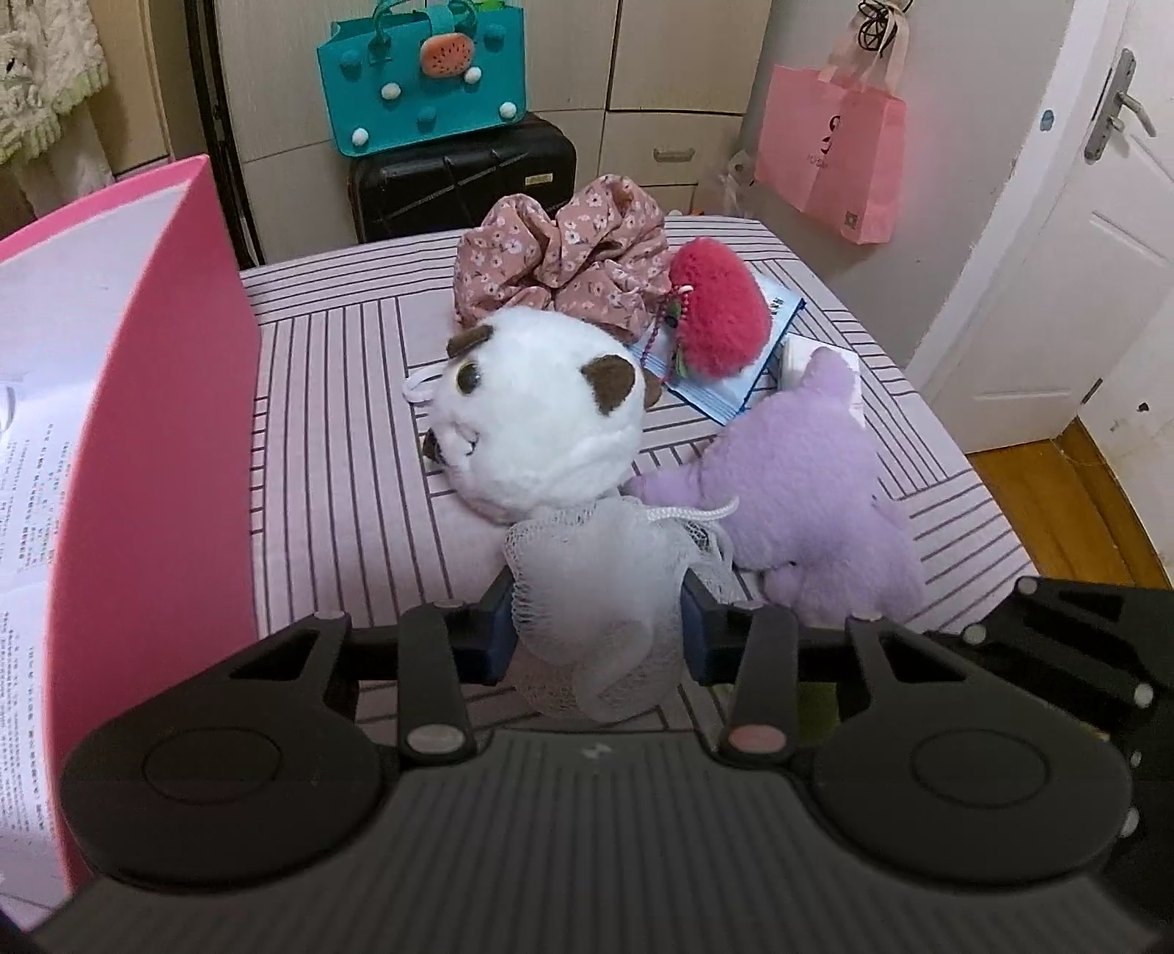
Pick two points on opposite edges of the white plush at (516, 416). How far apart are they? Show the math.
True span: about 6.9 cm
Opposite edges: (434, 444), (642, 374)
Apparent span = sqrt((642 - 434)^2 + (444 - 374)^2) = 219 px
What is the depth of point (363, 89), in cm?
57.3
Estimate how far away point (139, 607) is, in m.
0.088
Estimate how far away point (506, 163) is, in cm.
71.7
